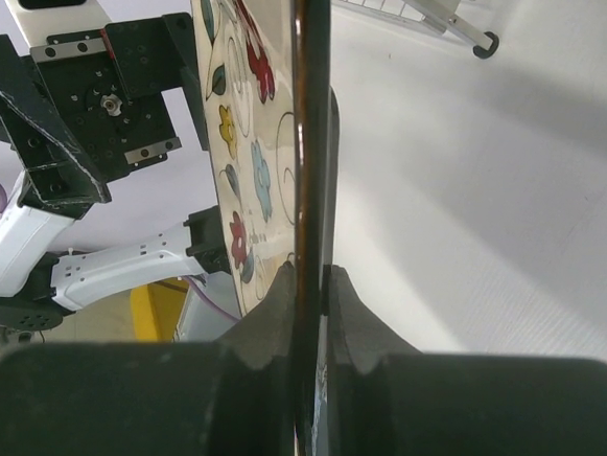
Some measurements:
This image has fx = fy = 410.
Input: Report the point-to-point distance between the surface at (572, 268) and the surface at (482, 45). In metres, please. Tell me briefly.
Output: 0.212 metres or so.
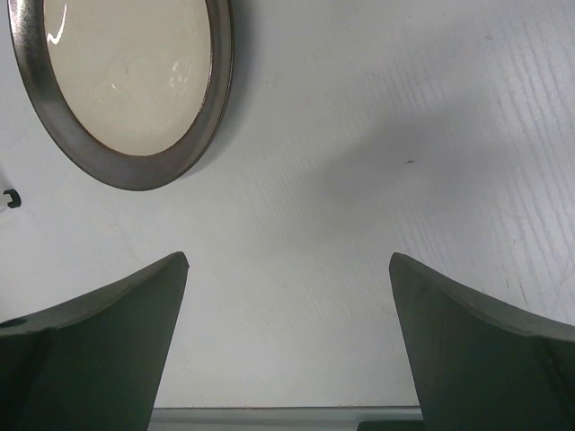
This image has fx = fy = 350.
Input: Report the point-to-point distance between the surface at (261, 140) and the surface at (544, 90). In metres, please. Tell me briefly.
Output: 0.171 metres or so.
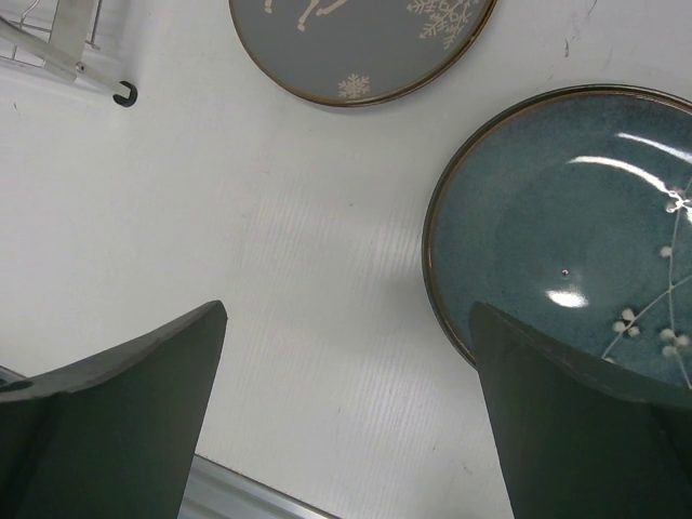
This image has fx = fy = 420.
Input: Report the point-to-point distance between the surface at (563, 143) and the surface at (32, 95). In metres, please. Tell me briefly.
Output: 0.511 metres or so.
